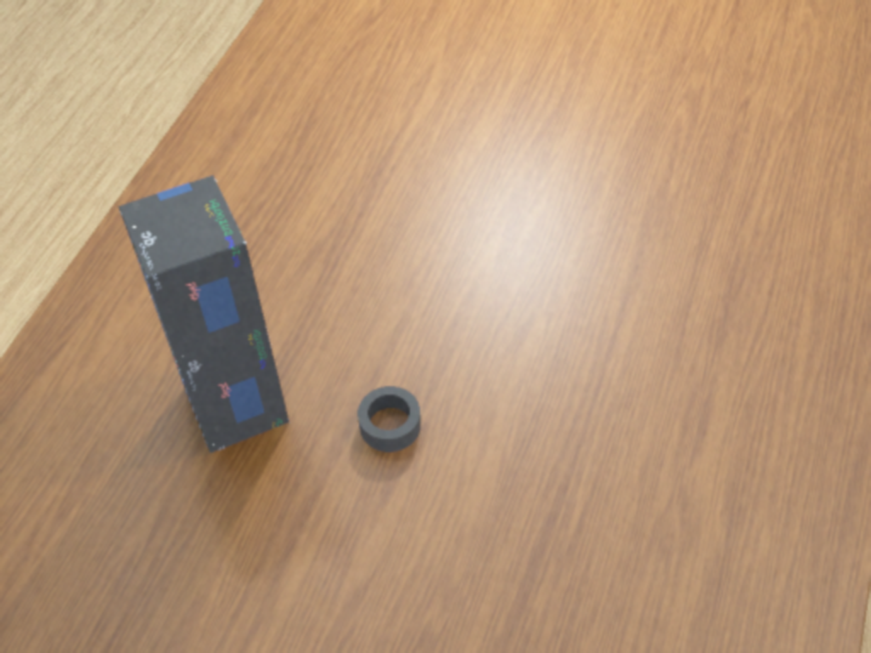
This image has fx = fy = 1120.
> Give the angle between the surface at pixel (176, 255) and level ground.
~1°
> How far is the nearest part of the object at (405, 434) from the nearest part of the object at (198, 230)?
~54 mm
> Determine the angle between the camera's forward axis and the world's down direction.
~37°
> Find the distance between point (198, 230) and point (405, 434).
~227 mm
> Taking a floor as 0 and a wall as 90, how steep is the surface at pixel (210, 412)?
~90°
